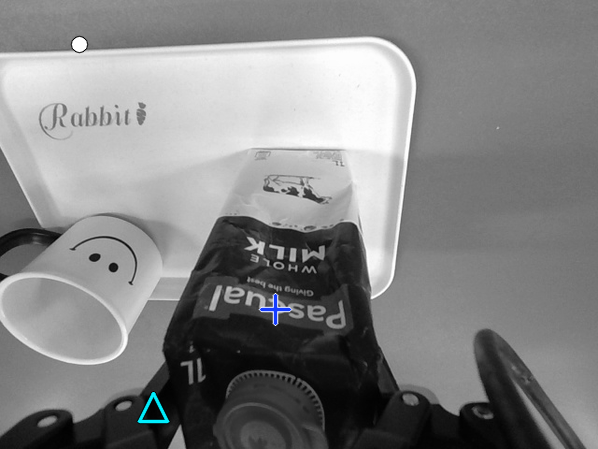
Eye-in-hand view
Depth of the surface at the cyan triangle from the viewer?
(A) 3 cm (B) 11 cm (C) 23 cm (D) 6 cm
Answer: (B) 11 cm
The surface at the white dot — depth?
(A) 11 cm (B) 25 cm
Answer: (B) 25 cm
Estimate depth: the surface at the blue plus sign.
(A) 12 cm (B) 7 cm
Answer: (A) 12 cm
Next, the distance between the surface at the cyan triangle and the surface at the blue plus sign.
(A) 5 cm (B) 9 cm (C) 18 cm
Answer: (A) 5 cm
